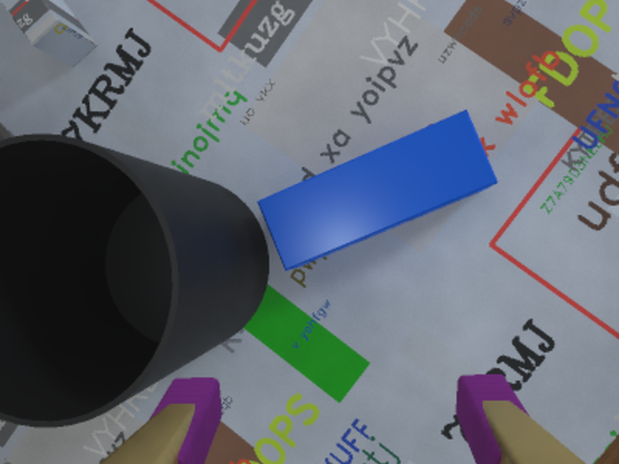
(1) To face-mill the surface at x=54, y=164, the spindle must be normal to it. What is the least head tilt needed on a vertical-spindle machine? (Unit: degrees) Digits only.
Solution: 90
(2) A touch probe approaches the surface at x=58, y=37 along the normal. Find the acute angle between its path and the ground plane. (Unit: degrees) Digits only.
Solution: 0
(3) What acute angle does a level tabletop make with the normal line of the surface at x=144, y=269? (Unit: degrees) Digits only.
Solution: 90
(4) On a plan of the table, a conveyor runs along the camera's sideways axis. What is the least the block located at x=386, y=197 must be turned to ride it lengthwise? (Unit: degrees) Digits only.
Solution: 23
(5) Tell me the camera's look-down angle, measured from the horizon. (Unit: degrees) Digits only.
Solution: 80
